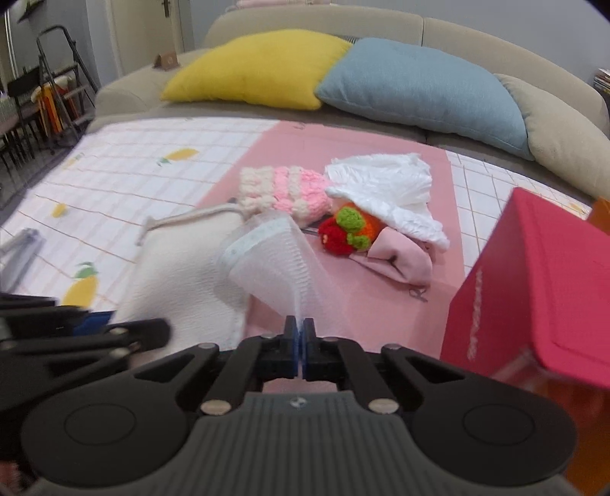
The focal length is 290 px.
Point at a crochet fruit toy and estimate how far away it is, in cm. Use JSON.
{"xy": [352, 229], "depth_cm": 22.6}
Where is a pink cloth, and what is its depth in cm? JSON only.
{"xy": [392, 255], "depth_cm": 21.6}
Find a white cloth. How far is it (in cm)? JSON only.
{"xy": [390, 186], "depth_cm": 26.0}
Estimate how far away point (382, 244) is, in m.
0.217
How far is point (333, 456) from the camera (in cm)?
4.2
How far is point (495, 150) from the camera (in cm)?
42.6
